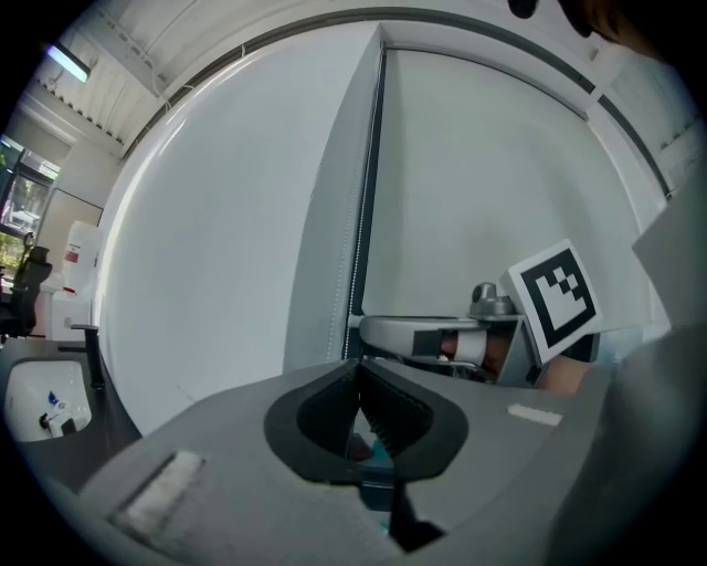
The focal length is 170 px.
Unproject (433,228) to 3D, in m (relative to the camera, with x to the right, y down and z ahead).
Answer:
(0.150, -0.100, 0.293)

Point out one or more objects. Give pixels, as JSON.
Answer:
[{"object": "bead chain", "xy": [360, 224]}]

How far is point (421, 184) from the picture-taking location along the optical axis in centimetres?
30.7

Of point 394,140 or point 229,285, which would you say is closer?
point 229,285

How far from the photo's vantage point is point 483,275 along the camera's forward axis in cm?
26.7

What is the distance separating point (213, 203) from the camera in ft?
0.439

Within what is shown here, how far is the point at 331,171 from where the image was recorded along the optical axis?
0.490 feet

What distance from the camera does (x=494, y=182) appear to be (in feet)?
0.919

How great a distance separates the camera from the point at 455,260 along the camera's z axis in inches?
11.01

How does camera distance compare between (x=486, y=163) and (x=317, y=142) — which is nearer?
(x=317, y=142)

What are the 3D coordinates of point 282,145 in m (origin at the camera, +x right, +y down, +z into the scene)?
(-0.073, -0.137, 0.133)

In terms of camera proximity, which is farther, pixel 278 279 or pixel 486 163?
pixel 486 163

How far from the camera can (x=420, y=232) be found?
0.296 meters

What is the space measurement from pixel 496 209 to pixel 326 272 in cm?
37.4

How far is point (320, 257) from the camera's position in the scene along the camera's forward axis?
152 millimetres

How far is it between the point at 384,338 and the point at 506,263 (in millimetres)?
313

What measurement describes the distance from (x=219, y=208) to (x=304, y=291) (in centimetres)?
12.4

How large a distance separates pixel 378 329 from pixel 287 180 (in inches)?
5.89
